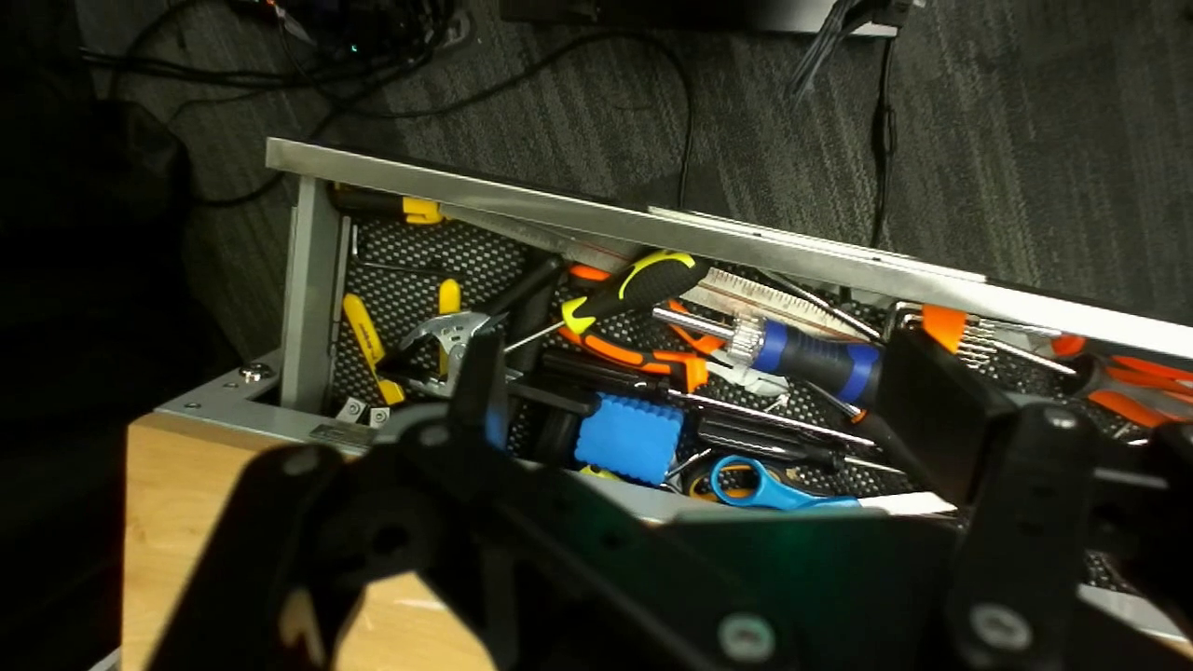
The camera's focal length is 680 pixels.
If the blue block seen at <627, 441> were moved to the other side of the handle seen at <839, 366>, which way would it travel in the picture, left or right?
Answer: right
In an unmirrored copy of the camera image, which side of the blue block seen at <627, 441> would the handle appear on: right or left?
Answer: right
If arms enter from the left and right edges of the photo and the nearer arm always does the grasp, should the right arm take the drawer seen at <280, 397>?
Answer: no
